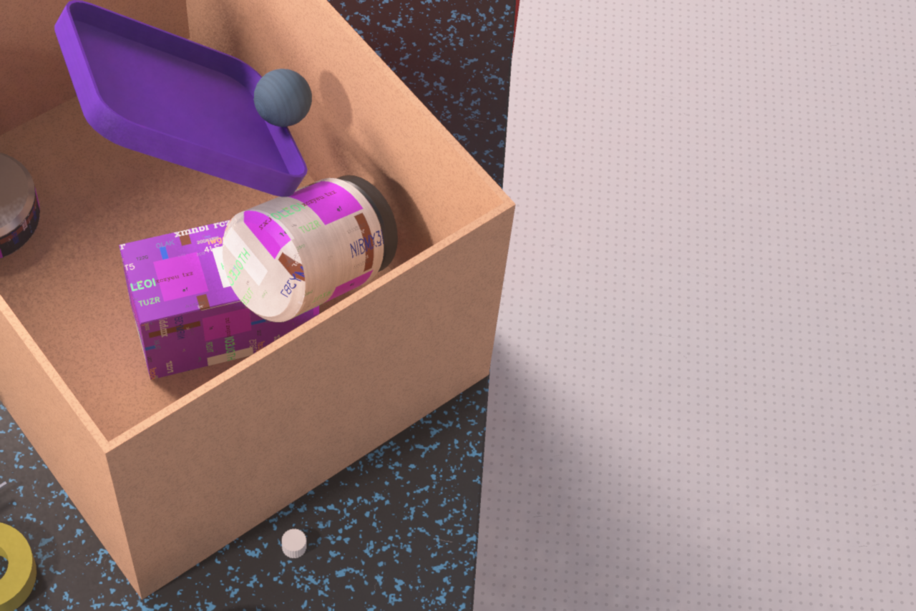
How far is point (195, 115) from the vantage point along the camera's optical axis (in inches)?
45.25

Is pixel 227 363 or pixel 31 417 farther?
pixel 227 363

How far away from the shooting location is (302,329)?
3.354 ft

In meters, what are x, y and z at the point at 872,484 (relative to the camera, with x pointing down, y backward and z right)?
(0.218, -2.086, 0.506)

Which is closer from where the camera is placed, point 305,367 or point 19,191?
point 305,367

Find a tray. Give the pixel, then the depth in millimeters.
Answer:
[174, 99], 1150 millimeters

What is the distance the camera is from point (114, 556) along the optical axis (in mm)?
1158

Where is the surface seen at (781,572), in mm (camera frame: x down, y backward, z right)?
(315, -2017, 381)

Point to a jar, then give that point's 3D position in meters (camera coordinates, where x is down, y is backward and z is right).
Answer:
[308,246], at (-0.039, -1.115, -0.097)

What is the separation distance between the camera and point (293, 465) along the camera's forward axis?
115.7 cm

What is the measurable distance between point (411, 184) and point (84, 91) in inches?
9.37

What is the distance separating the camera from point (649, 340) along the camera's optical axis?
7.133ft

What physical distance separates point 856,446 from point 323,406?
1.157 meters

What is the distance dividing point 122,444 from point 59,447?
15.0 centimetres

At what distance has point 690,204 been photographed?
229.0cm

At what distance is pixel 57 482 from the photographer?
3.936 ft

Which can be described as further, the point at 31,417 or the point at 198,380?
the point at 198,380

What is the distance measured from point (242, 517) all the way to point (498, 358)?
3.288 feet

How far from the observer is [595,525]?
2034 millimetres
